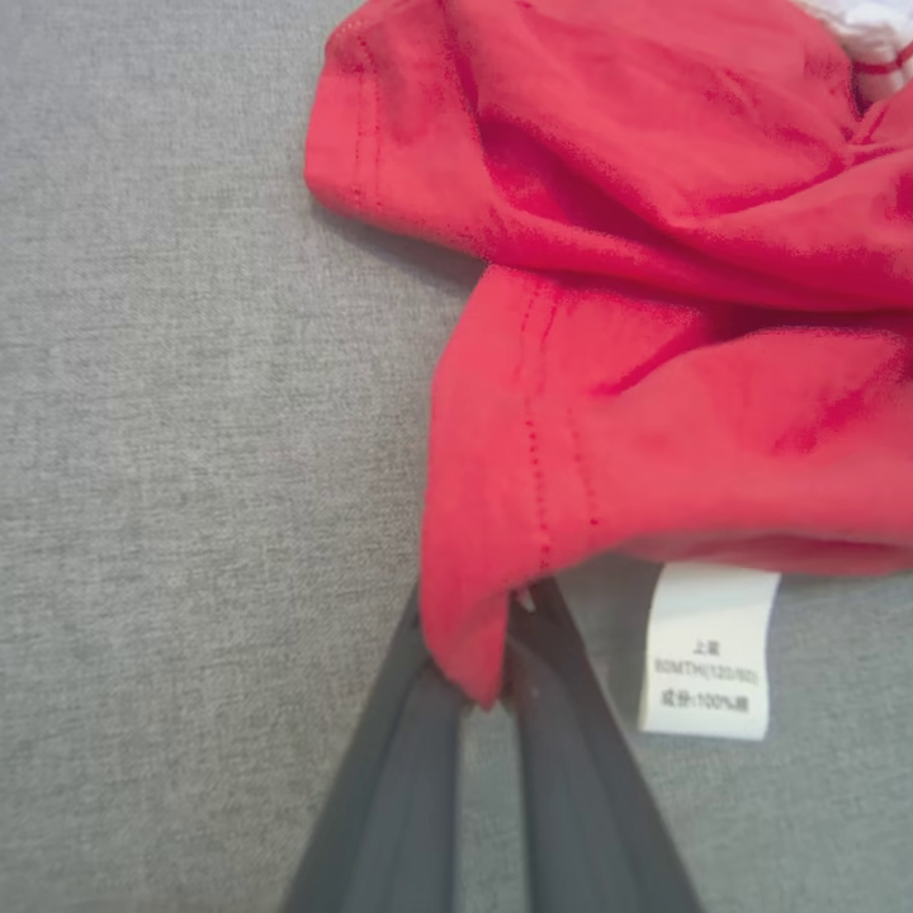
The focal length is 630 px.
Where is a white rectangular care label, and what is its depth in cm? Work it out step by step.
Position in the image: (709, 651)
Edges: (702, 736), (715, 566)
Apparent size = √((715 - 702)² + (736 - 566)²) = 170 px
True size ≈ 3.0 cm
Depth = focal length × true size / apparent size = 630 × 3.0 / 170 = 11.1 cm
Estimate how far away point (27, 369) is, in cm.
12.3
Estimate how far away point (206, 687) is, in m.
0.109
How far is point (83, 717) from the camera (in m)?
0.104
